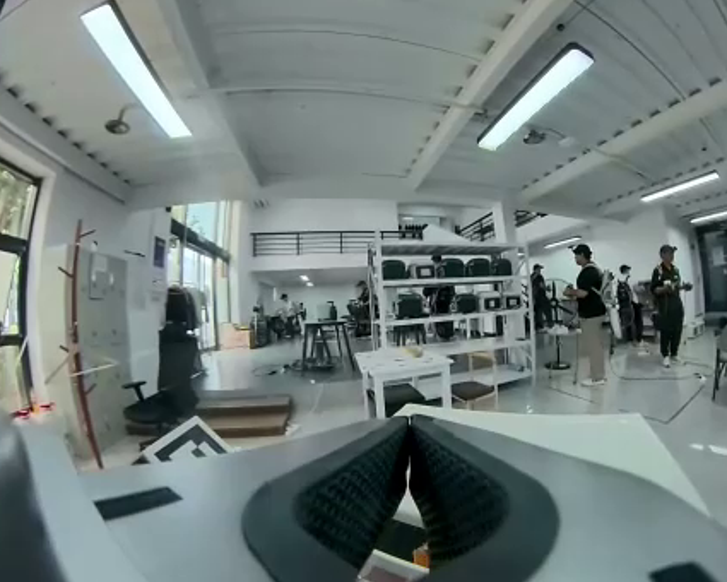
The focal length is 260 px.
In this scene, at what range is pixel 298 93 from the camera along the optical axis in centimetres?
181.0

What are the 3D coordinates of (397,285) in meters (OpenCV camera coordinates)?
(0.359, -0.062, 2.710)

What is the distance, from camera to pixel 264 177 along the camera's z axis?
305.2 centimetres

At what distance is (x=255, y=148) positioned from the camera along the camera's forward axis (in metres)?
2.529

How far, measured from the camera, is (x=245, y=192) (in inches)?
118.08

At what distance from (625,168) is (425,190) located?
298.6cm

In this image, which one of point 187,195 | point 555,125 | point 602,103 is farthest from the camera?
point 187,195

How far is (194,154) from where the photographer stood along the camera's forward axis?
2.466 m

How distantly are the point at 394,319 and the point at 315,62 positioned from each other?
2.364 metres

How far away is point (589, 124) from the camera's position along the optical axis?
1.741 m

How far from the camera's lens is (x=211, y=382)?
333.2 cm

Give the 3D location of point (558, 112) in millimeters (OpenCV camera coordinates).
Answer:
(1790, -1751, 1713)

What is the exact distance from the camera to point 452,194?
3.334 metres

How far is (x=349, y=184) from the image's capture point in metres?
3.202

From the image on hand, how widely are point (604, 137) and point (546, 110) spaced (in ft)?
3.326

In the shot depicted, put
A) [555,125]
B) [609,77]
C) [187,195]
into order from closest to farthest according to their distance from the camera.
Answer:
[609,77]
[555,125]
[187,195]

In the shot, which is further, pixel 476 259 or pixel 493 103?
pixel 476 259

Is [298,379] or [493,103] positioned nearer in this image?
[493,103]

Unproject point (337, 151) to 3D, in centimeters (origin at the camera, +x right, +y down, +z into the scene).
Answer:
(-32.6, -154.7, 269.8)

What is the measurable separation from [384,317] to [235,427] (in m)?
1.829

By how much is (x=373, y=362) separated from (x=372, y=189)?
2.250 m

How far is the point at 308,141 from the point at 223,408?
292.0 cm

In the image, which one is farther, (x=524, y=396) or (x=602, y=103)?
(x=524, y=396)
